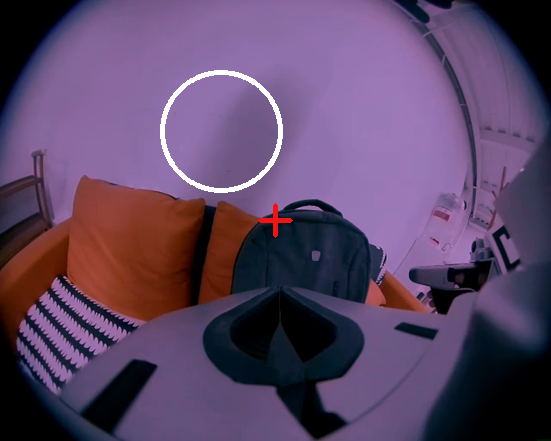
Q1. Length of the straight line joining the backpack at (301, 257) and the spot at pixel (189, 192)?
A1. 41.2 centimeters.

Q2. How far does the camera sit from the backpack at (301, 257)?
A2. 26.9 centimeters.

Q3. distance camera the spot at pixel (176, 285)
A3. 27.4 centimeters.

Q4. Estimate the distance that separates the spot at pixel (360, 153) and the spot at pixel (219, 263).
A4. 64.9 centimeters.

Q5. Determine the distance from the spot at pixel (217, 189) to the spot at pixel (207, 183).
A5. 3.9 centimeters.

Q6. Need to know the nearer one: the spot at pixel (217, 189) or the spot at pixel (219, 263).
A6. The spot at pixel (219, 263).

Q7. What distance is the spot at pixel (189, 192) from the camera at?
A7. 39.3 centimeters.

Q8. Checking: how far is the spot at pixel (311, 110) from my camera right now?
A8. 35.9 centimeters.

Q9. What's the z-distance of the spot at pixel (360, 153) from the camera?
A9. 45.0 centimeters.

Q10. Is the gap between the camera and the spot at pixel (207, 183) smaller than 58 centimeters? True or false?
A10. True.

